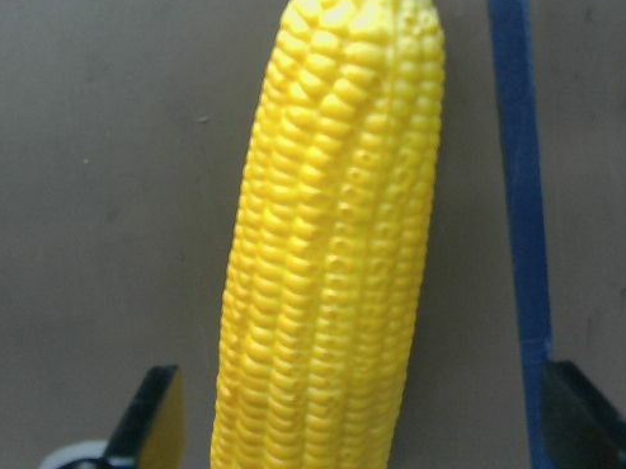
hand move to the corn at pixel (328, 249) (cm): 0.9 to the left; 4.3 up; 2.8 back
